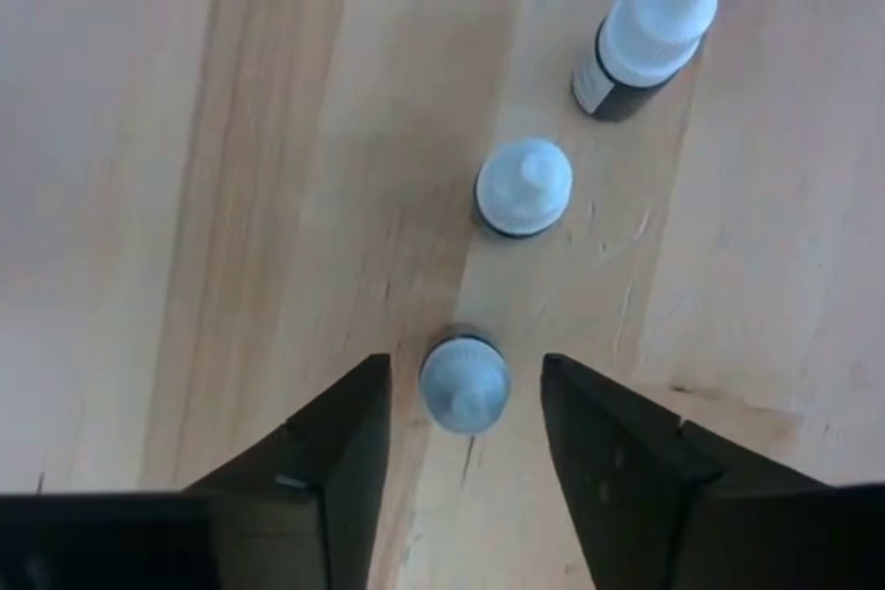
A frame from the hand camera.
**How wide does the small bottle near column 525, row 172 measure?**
approx. 0.019 meters

